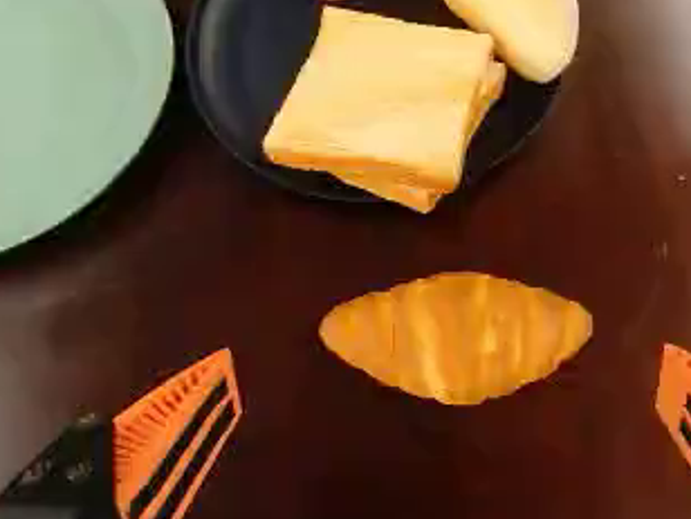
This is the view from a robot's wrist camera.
Going straight from the croissant at x=458, y=338 to the point at x=93, y=108 covers 0.283 metres.
Of the point at x=144, y=349 and the croissant at x=458, y=338, the camera is closer to the croissant at x=458, y=338.
Looking at the point at x=665, y=108 and the point at x=93, y=108, the camera sits closer to the point at x=665, y=108.
The depth of the point at x=492, y=115 is 0.330 metres.
In the real scene, the point at x=124, y=324 and the point at x=492, y=115 are separated by 0.253 metres, point to point.
The photo places the point at x=124, y=324 at a depth of 0.341 metres.
